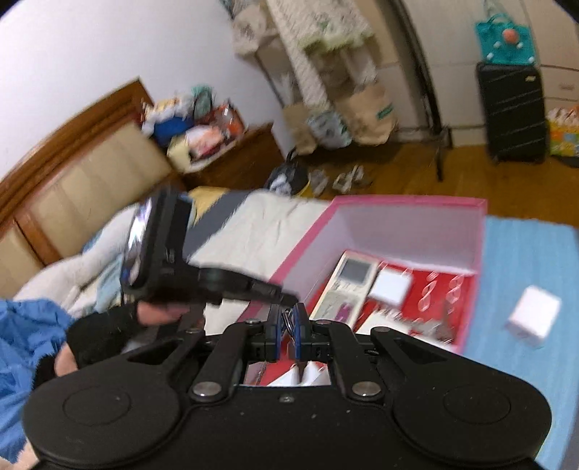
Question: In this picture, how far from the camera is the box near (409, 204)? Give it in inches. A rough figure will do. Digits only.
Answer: 12

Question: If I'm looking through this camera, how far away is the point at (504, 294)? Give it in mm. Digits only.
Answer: 241

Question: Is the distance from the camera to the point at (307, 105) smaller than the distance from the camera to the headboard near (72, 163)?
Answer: No

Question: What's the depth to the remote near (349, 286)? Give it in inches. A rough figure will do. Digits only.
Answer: 13

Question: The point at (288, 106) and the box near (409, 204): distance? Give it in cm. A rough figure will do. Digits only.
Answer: 158

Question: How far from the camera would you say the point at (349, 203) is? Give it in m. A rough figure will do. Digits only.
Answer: 0.37

